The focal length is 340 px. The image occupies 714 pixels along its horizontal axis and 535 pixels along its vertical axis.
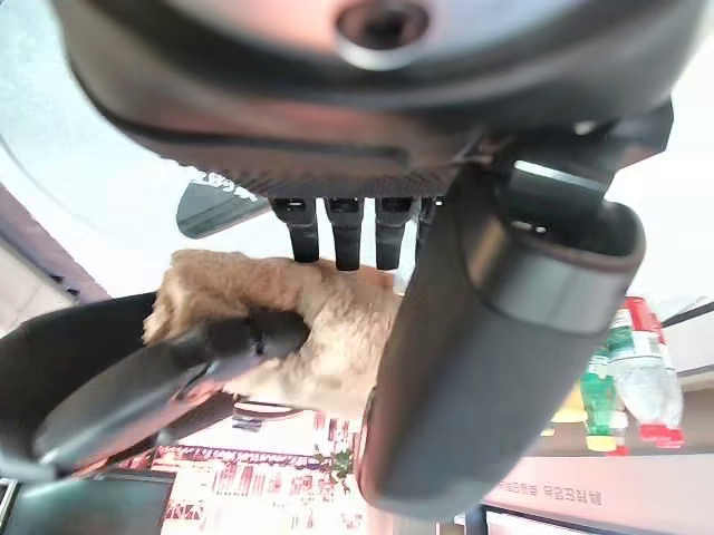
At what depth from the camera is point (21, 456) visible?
150 mm

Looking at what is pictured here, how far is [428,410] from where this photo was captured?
0.234ft

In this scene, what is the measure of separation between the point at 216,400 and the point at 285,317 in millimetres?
86

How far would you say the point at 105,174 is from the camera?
41.1 cm

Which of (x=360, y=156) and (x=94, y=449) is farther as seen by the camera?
(x=94, y=449)

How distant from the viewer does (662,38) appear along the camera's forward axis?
4.3 centimetres

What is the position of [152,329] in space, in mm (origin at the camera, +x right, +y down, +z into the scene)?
(-110, 24, 169)

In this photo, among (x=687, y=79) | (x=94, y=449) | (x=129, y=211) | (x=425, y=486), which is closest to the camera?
(x=425, y=486)

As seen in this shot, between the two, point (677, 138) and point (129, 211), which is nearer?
point (677, 138)

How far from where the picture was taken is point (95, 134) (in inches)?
13.85

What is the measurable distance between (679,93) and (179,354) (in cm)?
39.4

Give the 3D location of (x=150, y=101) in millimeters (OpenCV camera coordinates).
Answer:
(-36, -29, 54)

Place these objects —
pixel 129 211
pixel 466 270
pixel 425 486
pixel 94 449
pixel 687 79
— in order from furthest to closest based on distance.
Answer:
1. pixel 129 211
2. pixel 687 79
3. pixel 94 449
4. pixel 425 486
5. pixel 466 270

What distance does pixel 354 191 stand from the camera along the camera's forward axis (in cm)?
8.8

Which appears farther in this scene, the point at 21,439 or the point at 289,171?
the point at 21,439

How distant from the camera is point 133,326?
199mm

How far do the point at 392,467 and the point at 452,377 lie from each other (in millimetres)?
34

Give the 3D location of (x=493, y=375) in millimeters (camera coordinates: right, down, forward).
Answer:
(22, 17, 63)

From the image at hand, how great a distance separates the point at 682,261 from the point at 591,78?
0.52 m

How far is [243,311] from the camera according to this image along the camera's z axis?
176mm

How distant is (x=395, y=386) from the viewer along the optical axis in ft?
0.25

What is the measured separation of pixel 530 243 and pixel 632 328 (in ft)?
1.88

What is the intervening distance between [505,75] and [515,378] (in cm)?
4.9
